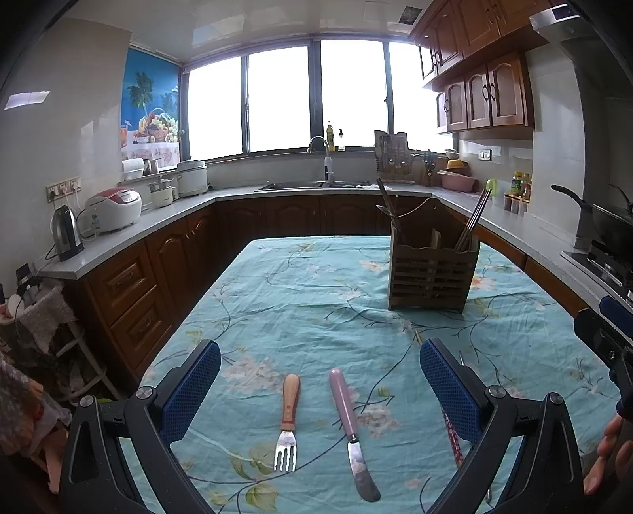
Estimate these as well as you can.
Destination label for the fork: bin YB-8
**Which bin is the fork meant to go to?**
The fork is meant to go to bin YB-8.

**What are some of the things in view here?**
A fork, a knife, a slatted utensil holder, a floral tablecloth, a kettle, a sink and wooden cabinets are in view.

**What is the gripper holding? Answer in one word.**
Nothing

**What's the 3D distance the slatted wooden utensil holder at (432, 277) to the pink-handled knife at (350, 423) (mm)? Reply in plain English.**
In the real scene, the slatted wooden utensil holder at (432, 277) and the pink-handled knife at (350, 423) are separated by 261 mm, point to point.

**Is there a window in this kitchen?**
Yes, there is.

